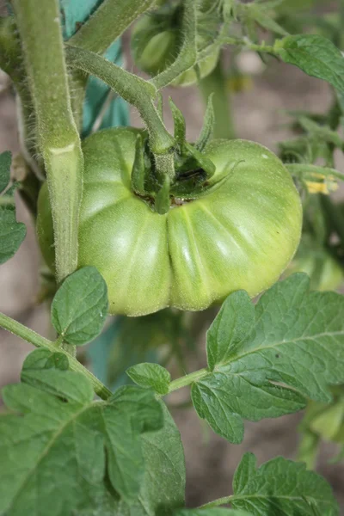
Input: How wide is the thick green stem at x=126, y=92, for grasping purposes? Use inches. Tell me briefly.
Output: The thick green stem at x=126, y=92: about 0.3 inches.
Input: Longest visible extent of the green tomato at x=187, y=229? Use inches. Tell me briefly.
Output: Roughly 3.6 inches.
